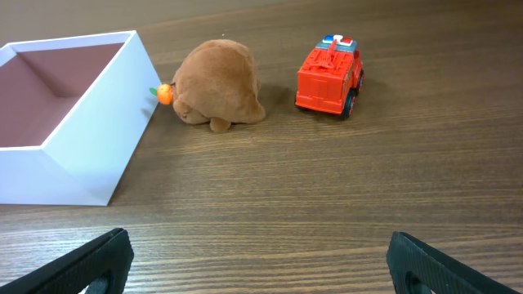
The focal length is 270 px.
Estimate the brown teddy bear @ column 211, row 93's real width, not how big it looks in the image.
Approximately 0.121 m.
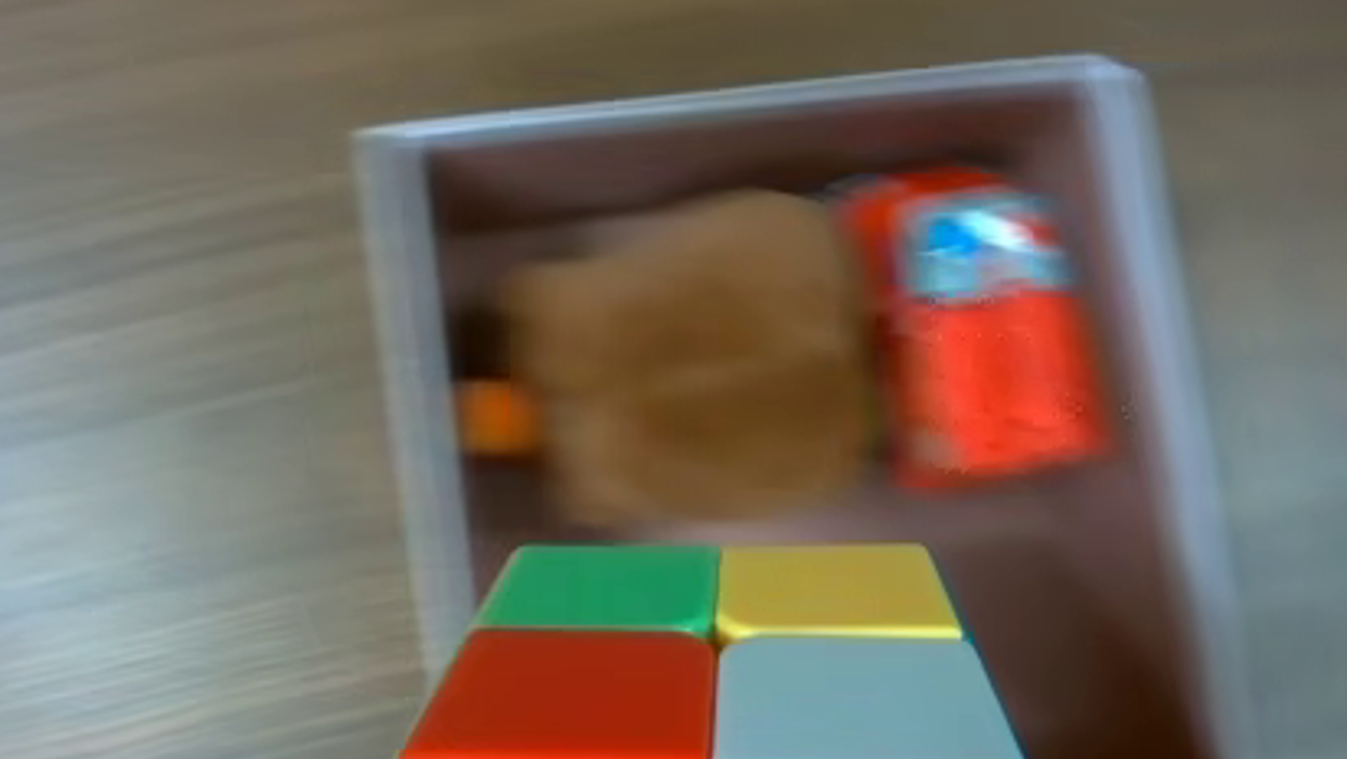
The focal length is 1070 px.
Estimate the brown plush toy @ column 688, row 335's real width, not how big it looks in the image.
Approximately 0.090 m.
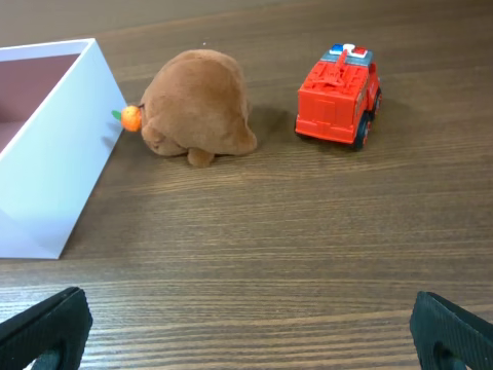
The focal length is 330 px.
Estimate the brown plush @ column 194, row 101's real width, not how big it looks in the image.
Approximately 0.093 m.
